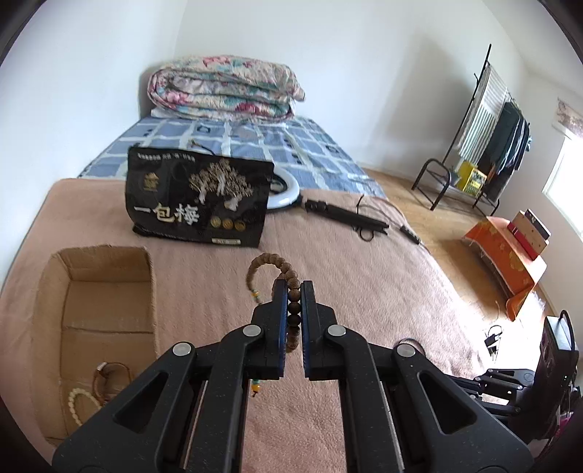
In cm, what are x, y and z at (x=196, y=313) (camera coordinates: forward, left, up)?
(26.3, 12.7, -11.0)

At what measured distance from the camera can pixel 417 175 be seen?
2.077 m

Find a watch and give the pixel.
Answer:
(105, 374)

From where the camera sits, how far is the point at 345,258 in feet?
1.393

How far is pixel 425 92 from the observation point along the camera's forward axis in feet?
4.757

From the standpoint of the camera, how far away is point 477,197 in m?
1.806

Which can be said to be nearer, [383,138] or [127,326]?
[127,326]

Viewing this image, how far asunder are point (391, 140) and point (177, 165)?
1939 mm

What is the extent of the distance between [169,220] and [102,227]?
15.7 centimetres

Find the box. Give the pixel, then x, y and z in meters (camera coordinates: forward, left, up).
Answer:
(109,287), at (0.229, 0.256, -0.082)

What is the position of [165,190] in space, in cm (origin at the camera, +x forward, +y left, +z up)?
(30.0, 19.2, 5.9)

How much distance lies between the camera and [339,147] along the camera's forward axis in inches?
42.17

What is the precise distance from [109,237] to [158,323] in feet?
0.629

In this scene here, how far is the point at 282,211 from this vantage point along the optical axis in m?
0.485

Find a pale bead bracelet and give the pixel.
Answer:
(78, 404)

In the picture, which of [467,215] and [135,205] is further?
[467,215]

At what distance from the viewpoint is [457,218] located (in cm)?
177.1

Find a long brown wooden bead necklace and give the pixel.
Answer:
(291, 287)

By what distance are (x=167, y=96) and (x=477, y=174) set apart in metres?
2.501

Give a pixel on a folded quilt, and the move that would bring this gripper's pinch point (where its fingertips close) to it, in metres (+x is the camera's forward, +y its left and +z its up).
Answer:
[222,87], offset (0.703, 0.317, 0.676)

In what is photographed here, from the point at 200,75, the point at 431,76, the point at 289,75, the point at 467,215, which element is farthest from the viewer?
the point at 467,215

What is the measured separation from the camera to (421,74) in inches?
52.40
